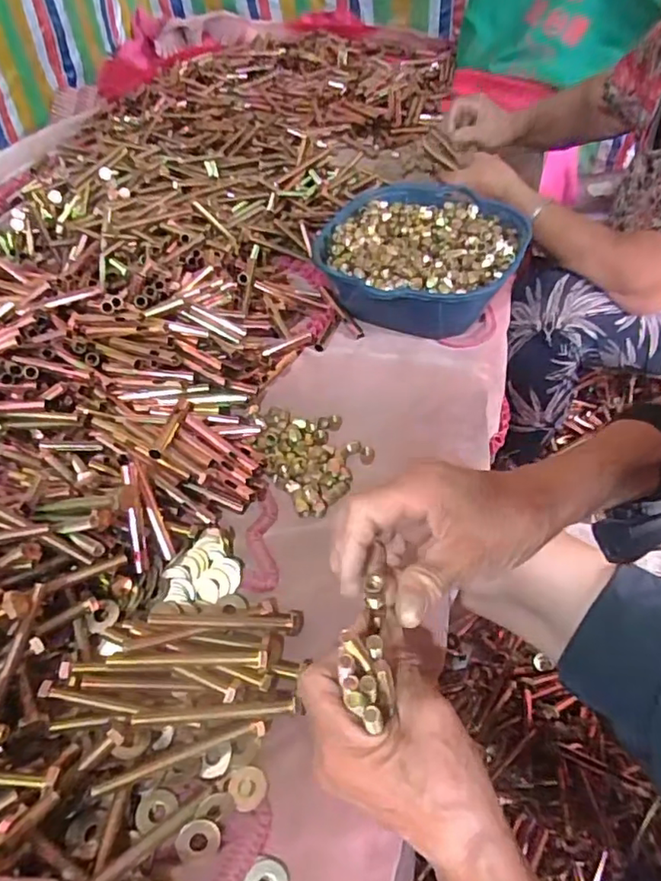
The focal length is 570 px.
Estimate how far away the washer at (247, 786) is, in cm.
35.8
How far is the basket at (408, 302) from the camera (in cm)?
68.1
